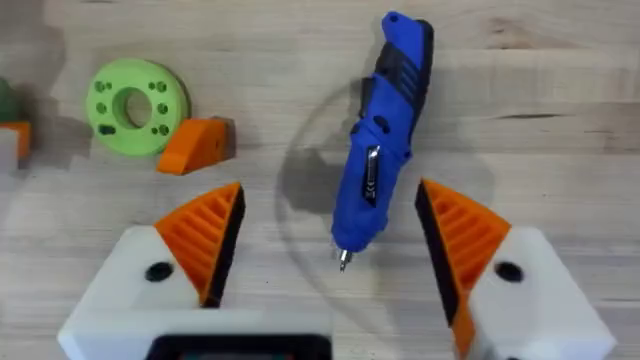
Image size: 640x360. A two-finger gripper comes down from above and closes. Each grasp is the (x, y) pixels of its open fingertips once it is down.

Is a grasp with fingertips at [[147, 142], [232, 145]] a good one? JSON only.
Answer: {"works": true}

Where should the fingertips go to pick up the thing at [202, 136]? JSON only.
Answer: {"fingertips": [[168, 126], [211, 172]]}

